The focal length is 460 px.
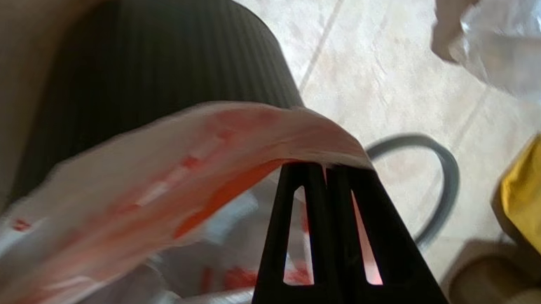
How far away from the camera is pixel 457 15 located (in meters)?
0.556

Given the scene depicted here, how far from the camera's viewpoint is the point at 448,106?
623 millimetres

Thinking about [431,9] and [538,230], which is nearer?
[431,9]

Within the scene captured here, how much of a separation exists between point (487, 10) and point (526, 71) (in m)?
0.073

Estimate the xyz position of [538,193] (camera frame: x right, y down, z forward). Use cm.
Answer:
(43.6, 6.8, 72.4)

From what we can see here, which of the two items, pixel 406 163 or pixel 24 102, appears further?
pixel 406 163

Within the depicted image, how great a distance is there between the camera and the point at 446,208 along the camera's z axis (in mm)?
718

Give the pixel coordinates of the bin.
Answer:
(148, 71)

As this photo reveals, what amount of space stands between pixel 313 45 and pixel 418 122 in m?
0.212

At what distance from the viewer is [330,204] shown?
4.27 inches

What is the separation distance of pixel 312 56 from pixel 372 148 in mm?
168

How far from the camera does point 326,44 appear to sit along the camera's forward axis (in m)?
0.498

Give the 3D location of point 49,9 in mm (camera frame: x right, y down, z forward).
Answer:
(-180, -115, 375)

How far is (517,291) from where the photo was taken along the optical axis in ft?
2.578

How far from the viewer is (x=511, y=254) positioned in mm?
903

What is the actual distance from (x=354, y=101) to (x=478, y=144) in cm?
26.7

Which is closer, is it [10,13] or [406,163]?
[10,13]

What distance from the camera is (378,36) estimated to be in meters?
0.522
